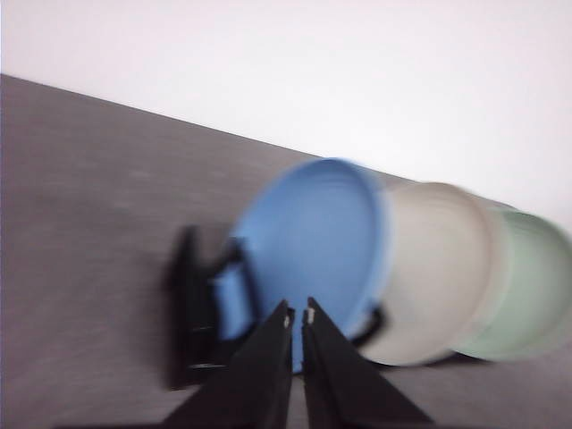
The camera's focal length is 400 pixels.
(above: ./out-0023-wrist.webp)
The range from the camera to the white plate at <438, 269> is 43.9cm.
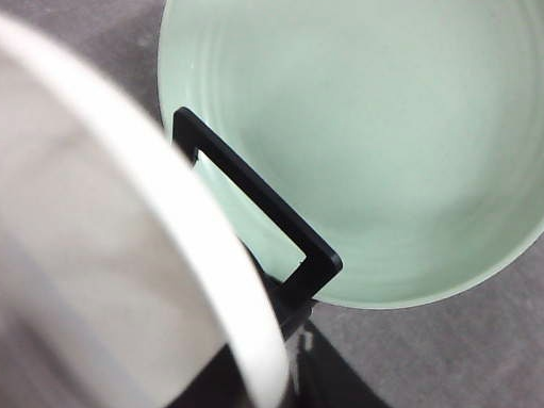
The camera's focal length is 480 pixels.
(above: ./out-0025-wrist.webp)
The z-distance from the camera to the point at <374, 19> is 22.9cm.
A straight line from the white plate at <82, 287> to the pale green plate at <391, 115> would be 15.7cm long.
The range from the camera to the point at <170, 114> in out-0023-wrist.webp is 70.2cm.
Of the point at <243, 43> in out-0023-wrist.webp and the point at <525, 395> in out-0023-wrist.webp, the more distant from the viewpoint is the point at <243, 43> in out-0023-wrist.webp.
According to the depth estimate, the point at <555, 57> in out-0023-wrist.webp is 79.6cm from the camera.
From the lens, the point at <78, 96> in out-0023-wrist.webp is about 64.5cm away.
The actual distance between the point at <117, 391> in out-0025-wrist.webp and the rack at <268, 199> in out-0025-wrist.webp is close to 10.1cm.
